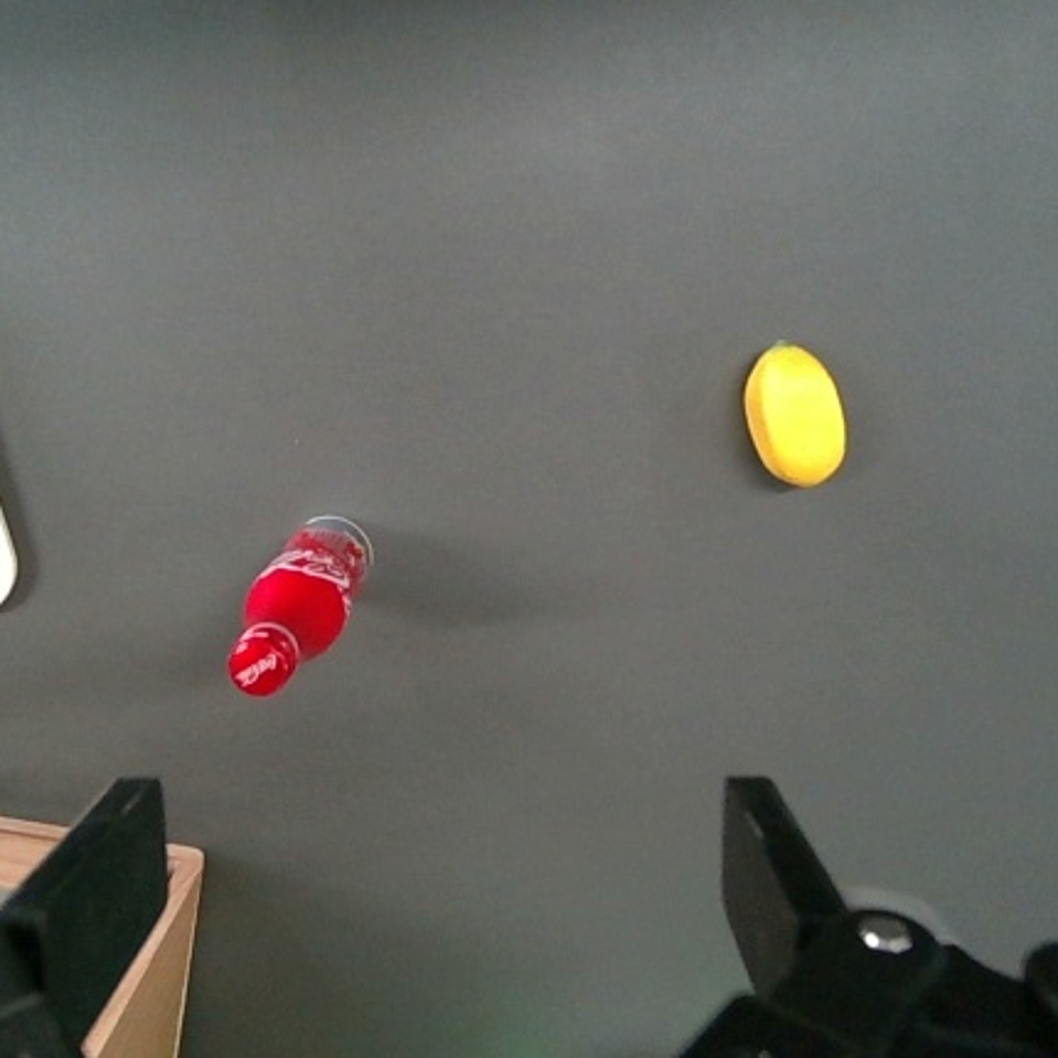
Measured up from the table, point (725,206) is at 0 cm.
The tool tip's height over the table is 43 cm.
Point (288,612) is 14 cm above the table.
